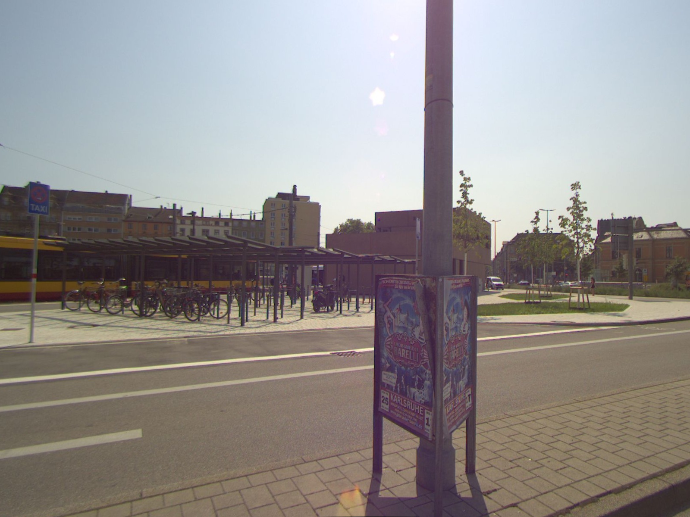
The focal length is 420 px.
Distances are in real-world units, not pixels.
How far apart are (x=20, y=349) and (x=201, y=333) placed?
3.29m

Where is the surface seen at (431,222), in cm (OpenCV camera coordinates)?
(54, -21, 259)

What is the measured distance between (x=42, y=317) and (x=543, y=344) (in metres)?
14.6

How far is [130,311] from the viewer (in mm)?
15630

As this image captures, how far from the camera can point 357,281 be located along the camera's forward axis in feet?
107

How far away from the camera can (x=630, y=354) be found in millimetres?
7384

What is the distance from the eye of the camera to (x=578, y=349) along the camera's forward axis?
26.5 ft

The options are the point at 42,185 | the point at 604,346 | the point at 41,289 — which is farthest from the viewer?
the point at 41,289

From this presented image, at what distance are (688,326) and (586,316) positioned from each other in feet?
9.26

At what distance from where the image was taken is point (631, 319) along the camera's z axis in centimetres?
1314

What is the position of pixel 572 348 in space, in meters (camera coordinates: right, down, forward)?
(4.53, 1.72, 8.15)

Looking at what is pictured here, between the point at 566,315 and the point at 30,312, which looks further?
the point at 30,312

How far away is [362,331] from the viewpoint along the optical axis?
35.4 feet

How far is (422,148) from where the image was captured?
2.62 meters

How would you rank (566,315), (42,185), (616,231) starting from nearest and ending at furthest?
(42,185) < (566,315) < (616,231)

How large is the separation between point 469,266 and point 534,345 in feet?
106

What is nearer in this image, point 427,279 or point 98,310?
point 427,279

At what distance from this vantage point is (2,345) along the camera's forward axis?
8713 millimetres

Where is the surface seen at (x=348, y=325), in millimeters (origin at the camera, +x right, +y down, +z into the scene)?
(118, 1780, 11818)

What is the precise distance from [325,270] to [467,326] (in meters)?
22.9

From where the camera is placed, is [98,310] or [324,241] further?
[324,241]

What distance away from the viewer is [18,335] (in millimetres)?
10323

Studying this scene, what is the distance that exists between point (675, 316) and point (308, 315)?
1333cm
